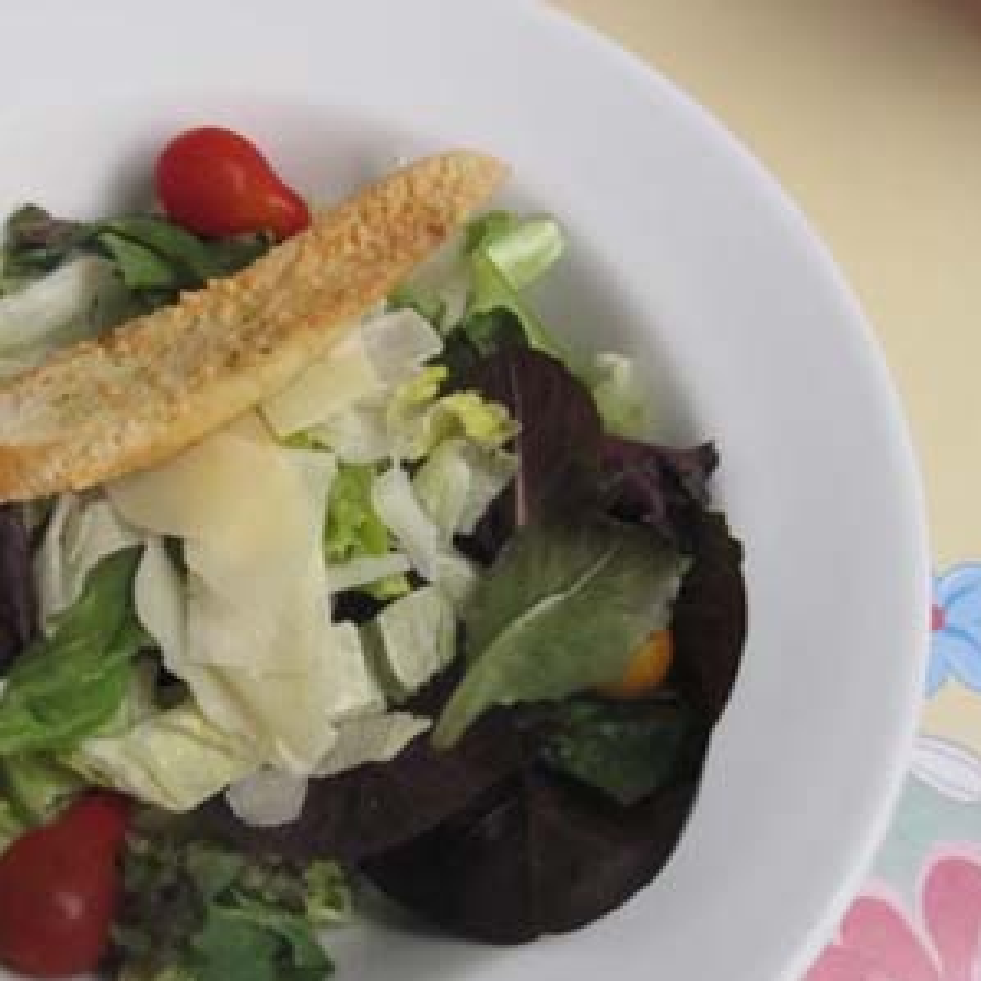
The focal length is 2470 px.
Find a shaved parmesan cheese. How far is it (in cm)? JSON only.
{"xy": [244, 546], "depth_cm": 41.2}
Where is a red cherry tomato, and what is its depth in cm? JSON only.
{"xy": [57, 890], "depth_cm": 40.3}
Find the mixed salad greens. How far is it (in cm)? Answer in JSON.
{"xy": [250, 615], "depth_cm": 41.2}
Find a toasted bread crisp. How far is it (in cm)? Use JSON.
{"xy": [201, 349], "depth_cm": 42.2}
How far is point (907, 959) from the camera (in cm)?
43.5
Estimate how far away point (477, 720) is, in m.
0.41
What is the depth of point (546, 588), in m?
0.42
